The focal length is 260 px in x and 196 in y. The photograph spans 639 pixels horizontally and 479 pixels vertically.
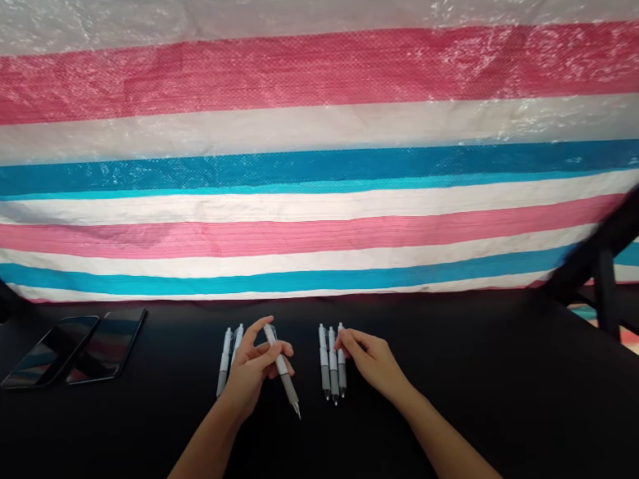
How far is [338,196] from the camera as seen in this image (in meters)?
0.347

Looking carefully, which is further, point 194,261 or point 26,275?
point 26,275

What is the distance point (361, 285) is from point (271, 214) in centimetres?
25.0

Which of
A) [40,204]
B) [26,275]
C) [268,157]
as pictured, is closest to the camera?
[268,157]

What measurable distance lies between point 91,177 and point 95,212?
0.311 ft

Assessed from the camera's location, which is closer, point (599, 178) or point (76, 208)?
point (76, 208)

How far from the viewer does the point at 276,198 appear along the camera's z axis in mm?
339

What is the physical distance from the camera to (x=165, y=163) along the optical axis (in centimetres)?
28.0

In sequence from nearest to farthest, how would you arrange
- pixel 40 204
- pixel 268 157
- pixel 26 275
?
pixel 268 157
pixel 40 204
pixel 26 275

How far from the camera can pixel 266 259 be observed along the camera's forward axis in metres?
0.399

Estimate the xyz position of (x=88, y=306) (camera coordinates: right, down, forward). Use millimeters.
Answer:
(-522, 202, 523)

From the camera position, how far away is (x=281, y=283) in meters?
0.452

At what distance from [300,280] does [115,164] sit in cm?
34.9

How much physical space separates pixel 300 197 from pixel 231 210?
0.101 m

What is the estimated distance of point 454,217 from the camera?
1.340ft

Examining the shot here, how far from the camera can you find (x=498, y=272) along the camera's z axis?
0.567m

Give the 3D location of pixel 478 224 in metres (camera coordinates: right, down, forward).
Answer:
(0.238, -0.032, 0.432)

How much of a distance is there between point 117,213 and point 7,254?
0.265m

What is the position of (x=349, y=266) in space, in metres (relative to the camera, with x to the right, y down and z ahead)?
(0.047, 0.058, 0.437)

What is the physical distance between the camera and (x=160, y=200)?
343 mm

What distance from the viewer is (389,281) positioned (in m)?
0.500

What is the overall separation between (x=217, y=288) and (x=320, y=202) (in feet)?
0.889

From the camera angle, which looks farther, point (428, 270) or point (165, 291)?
point (428, 270)
